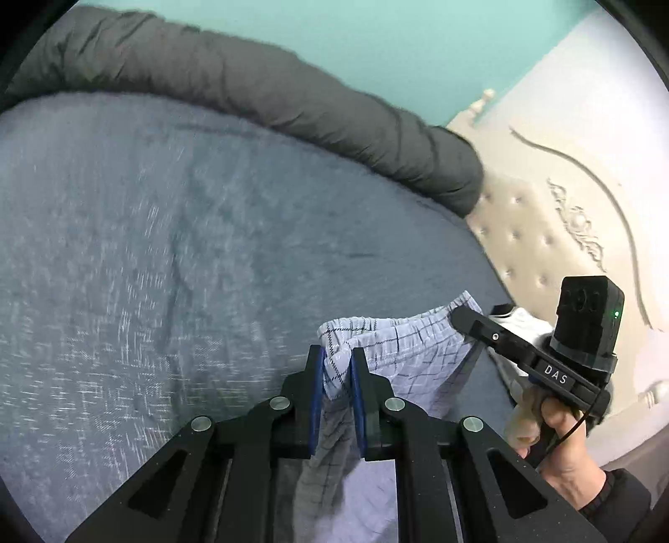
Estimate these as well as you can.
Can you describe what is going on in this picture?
A black gripper holds a pale checked cloth garment over a bed, while a person's hand at the right holds a second black gripper device near an ornate cream headboard.

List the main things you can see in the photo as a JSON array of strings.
["bed", "grey-blue bedspread", "rolled dark grey bedding", "cream tufted headboard", "pale checked garment", "black gripper", "handheld black device", "person's hand", "teal wall"]

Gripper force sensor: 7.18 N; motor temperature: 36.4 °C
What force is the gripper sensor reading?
7.18 N

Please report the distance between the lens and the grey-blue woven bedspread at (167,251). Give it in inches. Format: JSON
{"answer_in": 9.5}

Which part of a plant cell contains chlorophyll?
The chloroplasts

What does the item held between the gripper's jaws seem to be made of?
It seems to be made of a soft, thin woven fabric.

